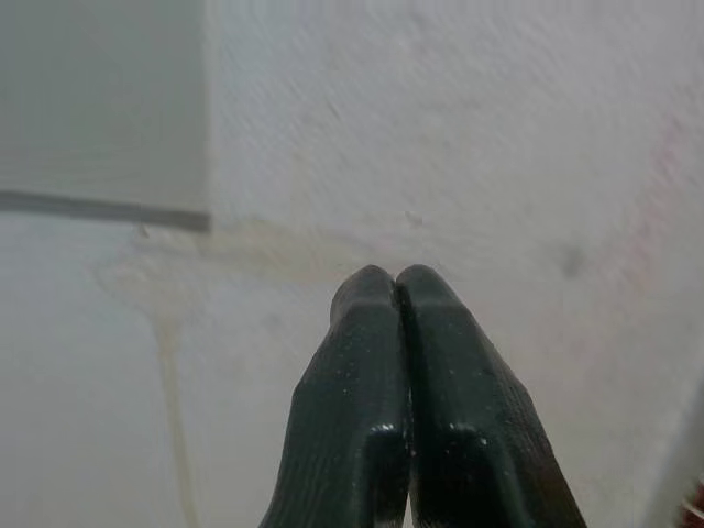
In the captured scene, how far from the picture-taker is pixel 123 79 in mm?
189

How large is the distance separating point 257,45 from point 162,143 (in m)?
0.062

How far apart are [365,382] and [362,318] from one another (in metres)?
0.013

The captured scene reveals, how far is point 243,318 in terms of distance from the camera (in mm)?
239

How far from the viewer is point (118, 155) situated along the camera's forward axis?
0.204 metres

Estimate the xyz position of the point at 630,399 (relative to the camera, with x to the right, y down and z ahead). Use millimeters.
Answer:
(151, 76, 239)

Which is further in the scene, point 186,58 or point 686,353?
point 686,353

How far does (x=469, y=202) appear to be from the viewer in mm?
203

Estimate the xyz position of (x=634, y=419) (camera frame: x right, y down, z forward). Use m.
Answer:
(0.157, 0.089, 0.244)

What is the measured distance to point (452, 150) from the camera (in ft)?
0.636

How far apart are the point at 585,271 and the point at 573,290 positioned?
0.011m

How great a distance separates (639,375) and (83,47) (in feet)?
1.007

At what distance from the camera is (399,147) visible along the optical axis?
0.195m

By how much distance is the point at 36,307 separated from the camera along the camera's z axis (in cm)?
24.8

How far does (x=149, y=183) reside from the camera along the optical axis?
0.210 m

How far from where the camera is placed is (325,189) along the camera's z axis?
0.675 feet

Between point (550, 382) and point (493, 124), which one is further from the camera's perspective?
point (550, 382)

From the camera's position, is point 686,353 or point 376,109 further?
point 686,353

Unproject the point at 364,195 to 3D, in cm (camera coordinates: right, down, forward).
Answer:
(0.6, -3.0, 20.6)

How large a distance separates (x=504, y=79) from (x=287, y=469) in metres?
0.174

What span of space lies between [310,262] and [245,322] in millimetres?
52
